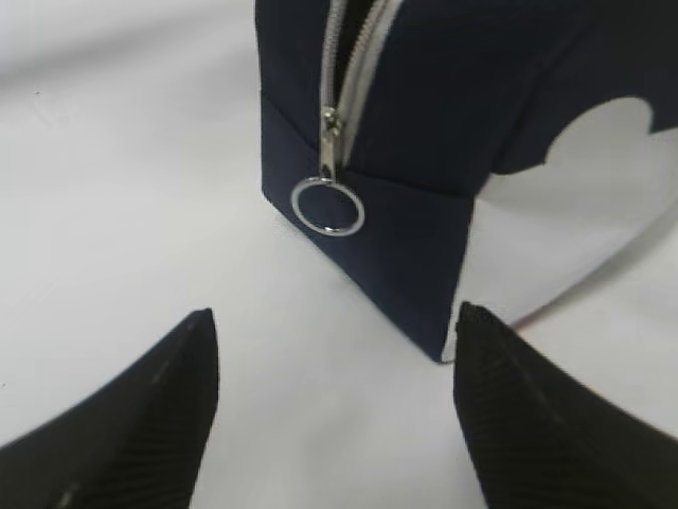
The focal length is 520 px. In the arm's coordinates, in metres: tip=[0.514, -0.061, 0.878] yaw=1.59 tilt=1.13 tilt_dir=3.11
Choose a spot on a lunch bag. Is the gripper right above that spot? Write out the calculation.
Lunch bag: pixel (471, 151)
Going straight down, the gripper lands at: (301, 490)
Error right in the image ≈ 0.045 m
Error up in the image ≈ 0.069 m
Image right, in the arm's axes = (cos(yaw), sin(yaw)) = (cos(1.59), sin(1.59)) = (-0.019, 1.000)
Image up, in the arm's axes = (-sin(yaw), cos(yaw)) = (-1.000, -0.019)
Move = error right × image right + error up × image up = 0.045 × (-0.019, 1.000) + 0.069 × (-1.000, -0.019) = (-0.070, 0.044) m
New position = tip + move = (0.514, -0.061) + (-0.070, 0.044) = (0.444, -0.017) m
Length of the move = √((-0.070)² + 0.044²) = 0.083 m
Lined up (within 0.02 m)? 0.083 ≥ 0.02, so no
